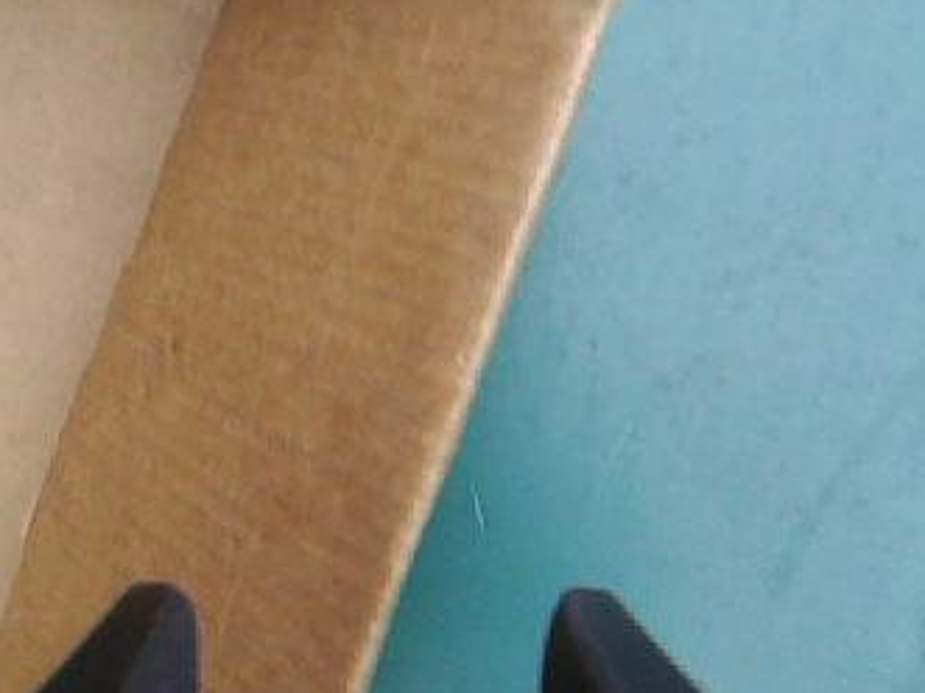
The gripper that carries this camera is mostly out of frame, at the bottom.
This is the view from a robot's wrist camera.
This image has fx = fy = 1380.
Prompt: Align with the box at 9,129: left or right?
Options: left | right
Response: left

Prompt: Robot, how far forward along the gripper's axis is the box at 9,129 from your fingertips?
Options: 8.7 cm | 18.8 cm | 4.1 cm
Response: 18.8 cm

